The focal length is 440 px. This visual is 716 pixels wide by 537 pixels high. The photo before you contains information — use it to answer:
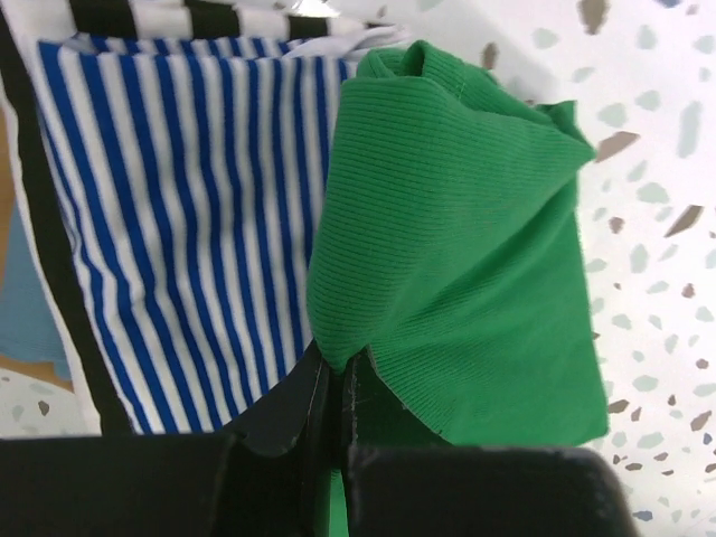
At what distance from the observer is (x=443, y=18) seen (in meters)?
0.229

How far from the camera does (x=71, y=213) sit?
0.157m

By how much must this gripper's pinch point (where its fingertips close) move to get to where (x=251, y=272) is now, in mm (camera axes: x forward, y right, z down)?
(41, -41, -24)

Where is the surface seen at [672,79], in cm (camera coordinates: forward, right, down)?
(24.6, 17.6, -11.0)

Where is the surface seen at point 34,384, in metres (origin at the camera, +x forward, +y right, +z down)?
(0.299, -0.229, 0.078)

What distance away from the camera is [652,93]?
0.814ft

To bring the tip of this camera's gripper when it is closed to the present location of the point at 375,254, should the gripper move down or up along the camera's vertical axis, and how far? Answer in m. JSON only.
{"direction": "up", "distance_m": 0.029}

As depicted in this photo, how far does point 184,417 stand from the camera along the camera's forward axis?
0.654 ft

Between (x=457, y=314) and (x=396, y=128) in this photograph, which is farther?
(x=457, y=314)

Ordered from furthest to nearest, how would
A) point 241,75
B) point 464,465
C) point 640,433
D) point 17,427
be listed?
point 640,433 > point 17,427 > point 241,75 > point 464,465

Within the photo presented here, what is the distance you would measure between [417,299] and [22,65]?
0.507ft

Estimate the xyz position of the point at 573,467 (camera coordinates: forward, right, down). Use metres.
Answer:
(0.032, 0.016, 0.015)

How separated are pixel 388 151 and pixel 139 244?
0.108 m

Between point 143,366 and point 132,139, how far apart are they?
0.095 m

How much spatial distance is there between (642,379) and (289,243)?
11.42 inches

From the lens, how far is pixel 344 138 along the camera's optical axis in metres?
0.116

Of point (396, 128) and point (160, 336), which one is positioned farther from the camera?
point (160, 336)

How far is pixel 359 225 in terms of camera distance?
11.8 centimetres

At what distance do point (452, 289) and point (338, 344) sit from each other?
0.215 feet

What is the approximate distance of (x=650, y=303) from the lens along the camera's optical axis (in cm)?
29.9

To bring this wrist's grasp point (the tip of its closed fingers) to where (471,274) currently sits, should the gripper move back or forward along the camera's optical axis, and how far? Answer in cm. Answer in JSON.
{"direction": "forward", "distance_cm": 2.8}

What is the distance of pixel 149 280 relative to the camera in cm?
17.4

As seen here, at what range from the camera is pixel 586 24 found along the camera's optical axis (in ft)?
0.766

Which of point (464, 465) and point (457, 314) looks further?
point (457, 314)

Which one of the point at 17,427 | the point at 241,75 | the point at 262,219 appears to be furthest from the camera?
the point at 17,427

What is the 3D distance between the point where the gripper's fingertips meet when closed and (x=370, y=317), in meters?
0.030

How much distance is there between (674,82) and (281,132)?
228 millimetres
